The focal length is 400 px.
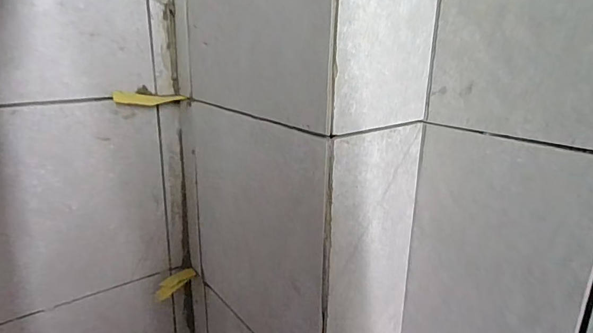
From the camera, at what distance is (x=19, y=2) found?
243mm

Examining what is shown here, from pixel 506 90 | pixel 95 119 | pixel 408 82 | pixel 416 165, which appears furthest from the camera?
pixel 95 119

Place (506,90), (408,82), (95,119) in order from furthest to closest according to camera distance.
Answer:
(95,119) → (408,82) → (506,90)

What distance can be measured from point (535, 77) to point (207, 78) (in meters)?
0.190

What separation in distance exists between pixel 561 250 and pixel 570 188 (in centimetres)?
2.8

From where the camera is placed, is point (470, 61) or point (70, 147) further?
point (70, 147)

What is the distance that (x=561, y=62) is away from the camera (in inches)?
6.53

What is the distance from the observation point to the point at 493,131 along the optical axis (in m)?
0.192

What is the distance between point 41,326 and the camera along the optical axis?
29.7 cm

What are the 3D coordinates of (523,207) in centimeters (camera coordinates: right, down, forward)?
(10.6, 1.9, 18.7)

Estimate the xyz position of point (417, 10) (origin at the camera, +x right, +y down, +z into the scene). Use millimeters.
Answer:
(59, -75, 195)

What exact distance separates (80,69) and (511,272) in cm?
28.7

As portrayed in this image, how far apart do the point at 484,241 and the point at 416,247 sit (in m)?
0.044

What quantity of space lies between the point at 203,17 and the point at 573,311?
0.255 metres

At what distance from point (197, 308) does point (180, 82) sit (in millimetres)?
202

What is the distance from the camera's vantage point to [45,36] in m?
0.255

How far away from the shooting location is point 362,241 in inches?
8.33

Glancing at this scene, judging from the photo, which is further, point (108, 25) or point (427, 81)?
point (108, 25)

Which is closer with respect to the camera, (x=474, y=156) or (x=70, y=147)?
(x=474, y=156)

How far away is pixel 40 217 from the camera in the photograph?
0.919ft

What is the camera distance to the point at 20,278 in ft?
0.926

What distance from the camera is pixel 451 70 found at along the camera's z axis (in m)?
0.204

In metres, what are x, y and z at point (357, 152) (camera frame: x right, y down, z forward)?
(0.029, -0.007, 0.192)
